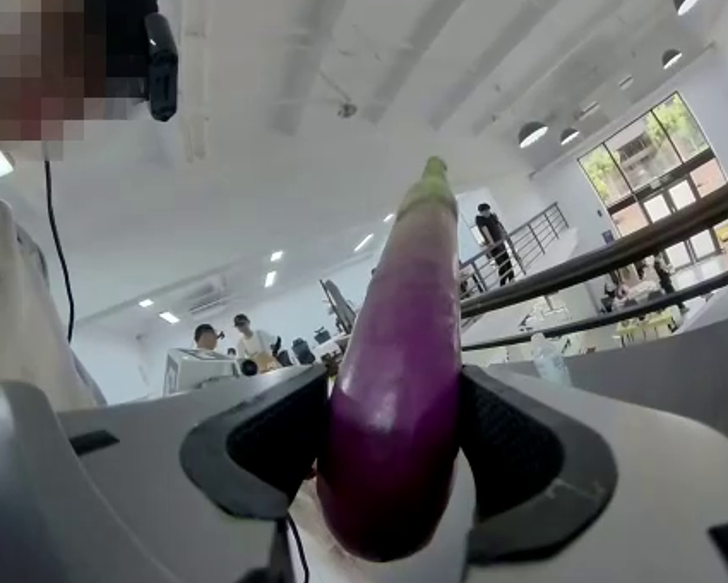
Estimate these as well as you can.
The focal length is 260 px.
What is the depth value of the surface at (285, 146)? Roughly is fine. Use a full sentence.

The camera sees the surface at (285, 146) at a depth of 2.9 m.

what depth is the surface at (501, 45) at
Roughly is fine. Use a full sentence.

Seen from the camera, the surface at (501, 45) lies at a depth of 2.4 m.

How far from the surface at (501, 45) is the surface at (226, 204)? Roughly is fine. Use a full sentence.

A straight line from the surface at (226, 204) to the surface at (501, 45) would be 4.3 m long.

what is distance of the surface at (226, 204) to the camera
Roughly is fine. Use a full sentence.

The estimated depth of the surface at (226, 204) from the camera is 2.6 m.

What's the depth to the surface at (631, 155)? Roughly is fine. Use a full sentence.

Seen from the camera, the surface at (631, 155) lies at a depth of 3.8 m.

